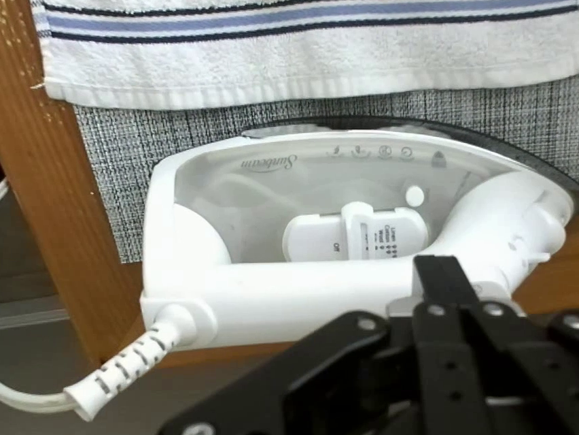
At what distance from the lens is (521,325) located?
0.114 meters

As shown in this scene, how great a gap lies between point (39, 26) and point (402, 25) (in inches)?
7.62

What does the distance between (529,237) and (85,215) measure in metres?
0.266

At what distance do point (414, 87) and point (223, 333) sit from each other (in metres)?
0.173

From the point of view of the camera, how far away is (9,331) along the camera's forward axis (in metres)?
1.073

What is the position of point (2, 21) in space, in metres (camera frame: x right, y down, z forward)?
(-0.155, -0.107, 0.295)

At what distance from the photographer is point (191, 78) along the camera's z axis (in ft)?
0.943

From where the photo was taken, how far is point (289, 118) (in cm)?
29.7

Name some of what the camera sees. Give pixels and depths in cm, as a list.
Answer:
- iron (346, 180): 26.1 cm
- arched handle (305, 302): 19.9 cm
- slider (357, 235): 25.3 cm
- table (50, 180): 32.9 cm
- striped towel (313, 65): 27.8 cm

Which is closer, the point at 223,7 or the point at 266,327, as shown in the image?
the point at 266,327

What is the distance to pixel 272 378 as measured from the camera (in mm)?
101

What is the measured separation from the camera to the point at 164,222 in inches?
9.21

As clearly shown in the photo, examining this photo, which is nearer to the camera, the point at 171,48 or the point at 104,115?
the point at 171,48

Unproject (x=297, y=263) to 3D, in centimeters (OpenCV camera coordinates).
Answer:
(0.4, 1.9, 21.1)

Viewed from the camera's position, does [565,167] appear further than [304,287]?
Yes

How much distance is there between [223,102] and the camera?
0.958 feet

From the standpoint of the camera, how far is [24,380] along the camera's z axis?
35.37 inches

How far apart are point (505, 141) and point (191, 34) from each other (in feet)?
0.613
